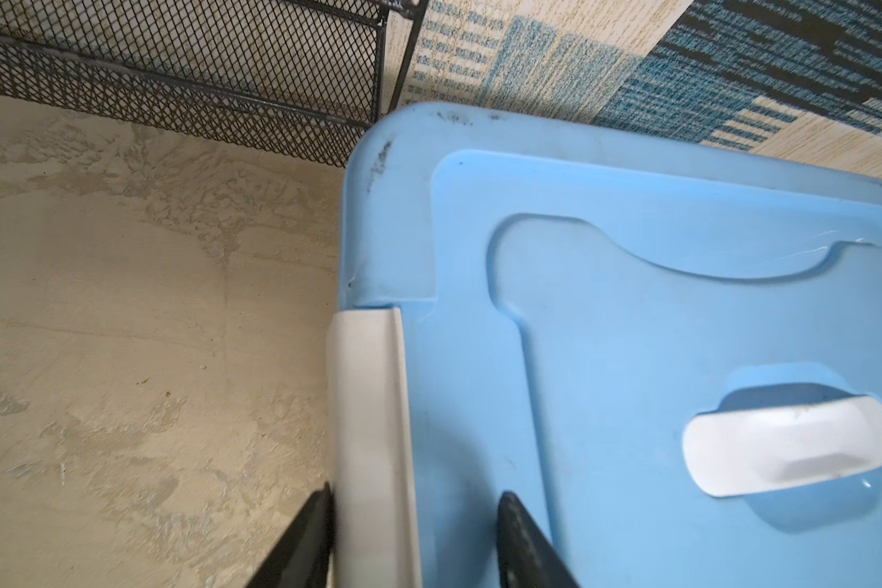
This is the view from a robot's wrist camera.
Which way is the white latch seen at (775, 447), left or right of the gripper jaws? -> right
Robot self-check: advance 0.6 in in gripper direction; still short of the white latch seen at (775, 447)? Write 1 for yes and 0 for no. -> 1
